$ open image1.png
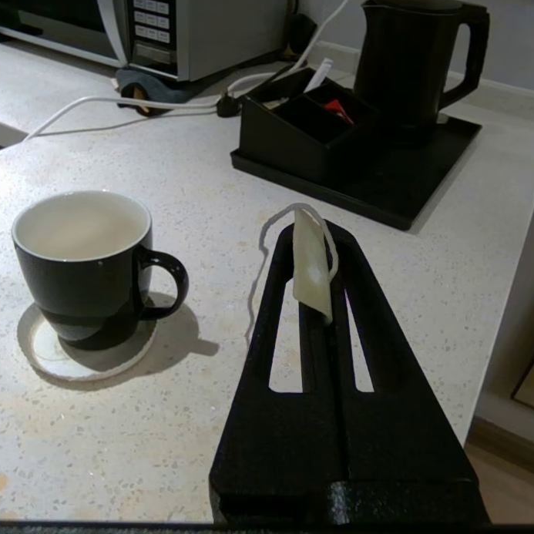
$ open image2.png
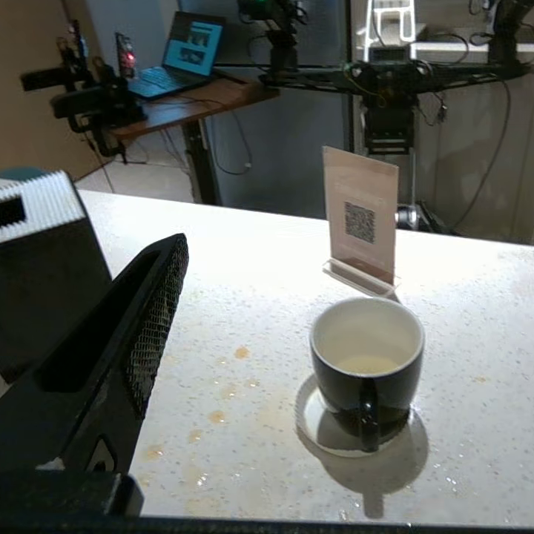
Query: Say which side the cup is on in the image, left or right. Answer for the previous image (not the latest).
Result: left
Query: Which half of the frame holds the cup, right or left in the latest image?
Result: right
